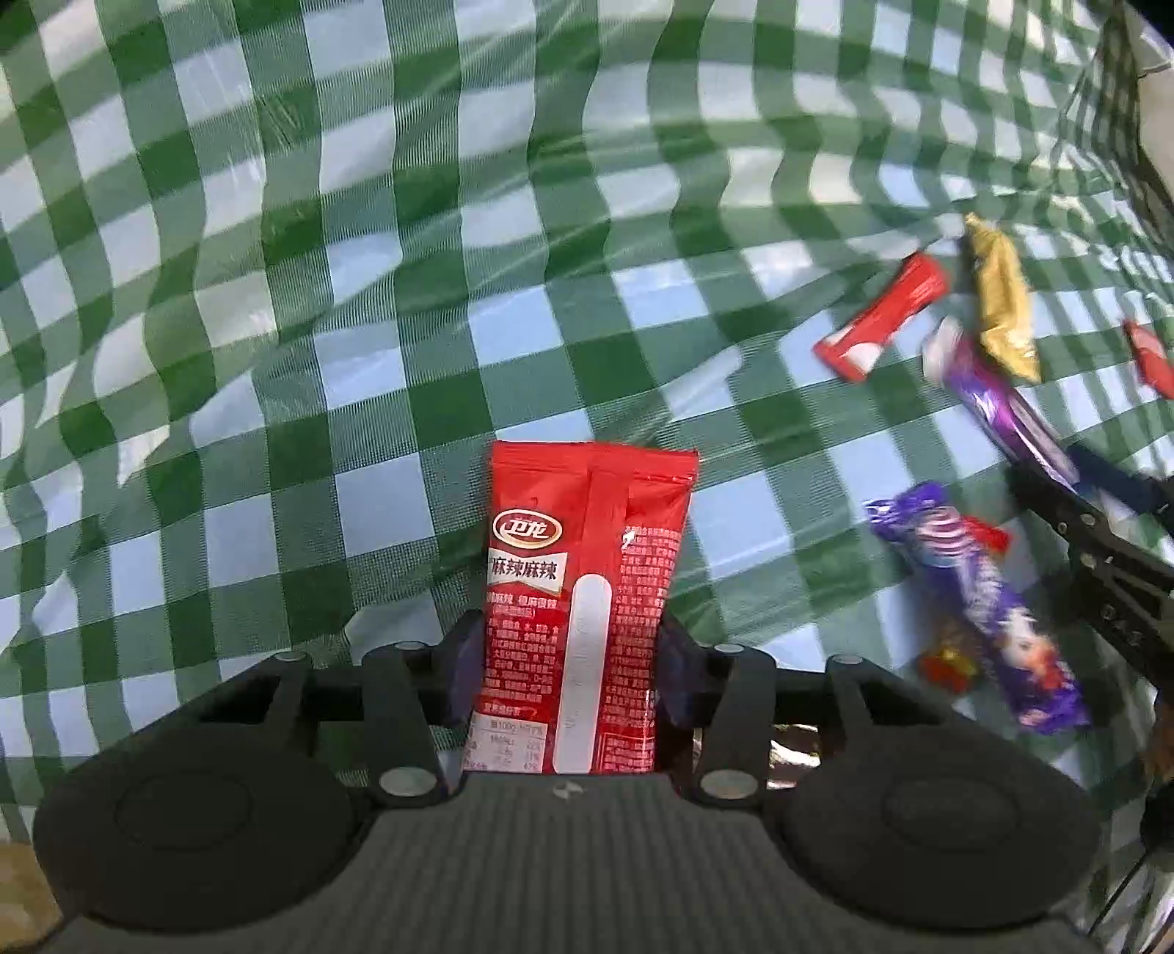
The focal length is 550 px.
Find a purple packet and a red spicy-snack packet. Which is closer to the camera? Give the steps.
Purple packet: at (952, 362), depth ≈ 19.4 cm
Red spicy-snack packet: at (585, 521), depth ≈ 14.3 cm
Comparison: 14.3 < 19.4
Answer: red spicy-snack packet
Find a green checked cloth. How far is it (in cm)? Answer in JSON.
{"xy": [315, 249], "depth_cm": 18.5}
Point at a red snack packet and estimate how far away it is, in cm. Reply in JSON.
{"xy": [850, 349], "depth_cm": 19.3}
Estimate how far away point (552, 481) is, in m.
0.146
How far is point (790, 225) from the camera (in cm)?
21.6
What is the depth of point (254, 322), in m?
0.185
